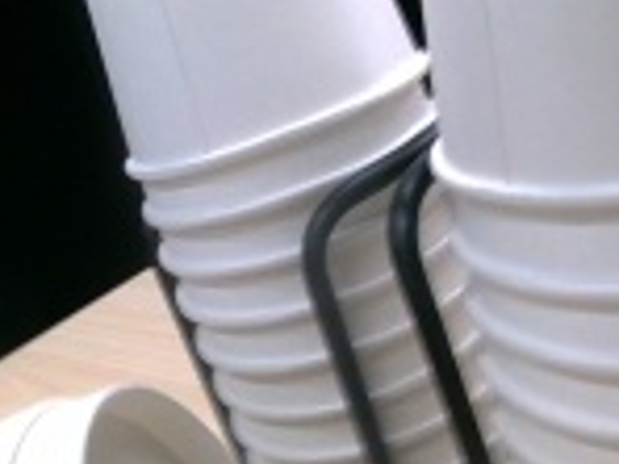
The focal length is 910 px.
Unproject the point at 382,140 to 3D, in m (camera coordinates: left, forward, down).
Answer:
(-0.017, 0.224, -0.022)

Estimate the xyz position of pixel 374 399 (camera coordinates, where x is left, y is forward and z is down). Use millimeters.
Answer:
(-16, 233, 42)

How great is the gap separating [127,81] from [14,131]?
1.257 m

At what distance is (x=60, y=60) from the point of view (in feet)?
4.780

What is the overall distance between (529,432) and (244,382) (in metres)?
0.089

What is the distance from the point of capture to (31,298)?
1440mm

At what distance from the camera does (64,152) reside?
1469 mm

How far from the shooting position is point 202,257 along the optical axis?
0.232 meters

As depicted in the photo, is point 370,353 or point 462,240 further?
point 370,353

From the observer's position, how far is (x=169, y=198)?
0.754ft

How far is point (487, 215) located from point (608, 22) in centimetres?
4.2

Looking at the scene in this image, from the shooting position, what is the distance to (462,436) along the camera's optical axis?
0.206 m

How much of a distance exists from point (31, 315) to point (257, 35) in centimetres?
131.9

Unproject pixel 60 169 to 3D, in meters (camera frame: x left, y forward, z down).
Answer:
(0.412, 1.466, -0.104)

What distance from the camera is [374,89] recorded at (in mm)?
222

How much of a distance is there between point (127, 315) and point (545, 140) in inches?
18.08

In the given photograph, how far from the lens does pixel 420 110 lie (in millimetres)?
233

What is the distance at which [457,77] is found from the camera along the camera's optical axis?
168mm

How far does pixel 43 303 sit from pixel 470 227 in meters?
1.368
